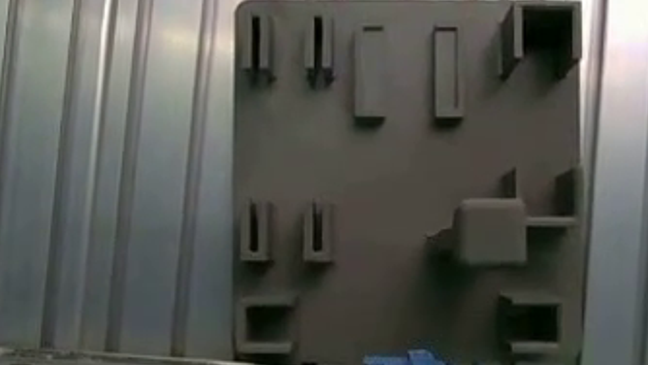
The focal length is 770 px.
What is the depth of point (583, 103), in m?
0.47
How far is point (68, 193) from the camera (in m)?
0.46
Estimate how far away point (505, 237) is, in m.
0.32
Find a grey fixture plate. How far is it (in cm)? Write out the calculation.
Pixel: (408, 181)
Edge pixels: (233, 183), (581, 183)
Apparent span = 581 - 233 = 348 px
Physical span: about 20.1 cm
Depth = focal length * physical span / apparent span = 770 * 20.1 / 348 = 44.5 cm
